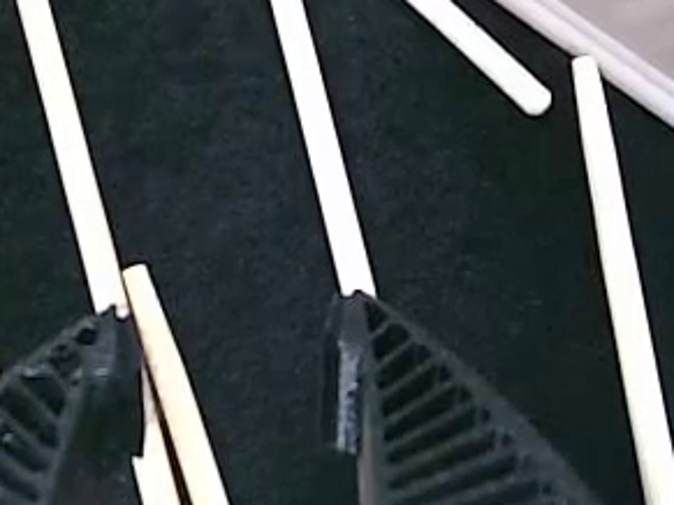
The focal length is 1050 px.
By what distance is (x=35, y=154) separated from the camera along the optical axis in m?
0.180

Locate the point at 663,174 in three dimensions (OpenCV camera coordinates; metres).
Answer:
(0.060, -0.015, 0.202)

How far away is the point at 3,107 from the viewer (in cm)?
18.1

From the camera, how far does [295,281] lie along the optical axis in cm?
18.3

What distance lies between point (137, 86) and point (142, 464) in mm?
67

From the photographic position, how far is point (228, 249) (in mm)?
183

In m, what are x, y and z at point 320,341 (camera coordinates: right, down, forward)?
(-0.003, 0.015, 0.182)

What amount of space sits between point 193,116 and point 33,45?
32 mm

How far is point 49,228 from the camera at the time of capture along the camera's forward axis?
0.582ft

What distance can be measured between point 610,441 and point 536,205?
1.68 inches

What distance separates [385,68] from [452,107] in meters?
0.014

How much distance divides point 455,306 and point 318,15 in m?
0.060

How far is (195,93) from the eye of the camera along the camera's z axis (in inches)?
7.45

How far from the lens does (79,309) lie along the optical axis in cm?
17.5

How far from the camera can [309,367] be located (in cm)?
18.0

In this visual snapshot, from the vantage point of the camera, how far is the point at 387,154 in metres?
0.193

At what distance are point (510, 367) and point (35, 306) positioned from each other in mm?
82

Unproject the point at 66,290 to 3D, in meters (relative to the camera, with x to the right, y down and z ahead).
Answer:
(-0.046, 0.007, 0.175)
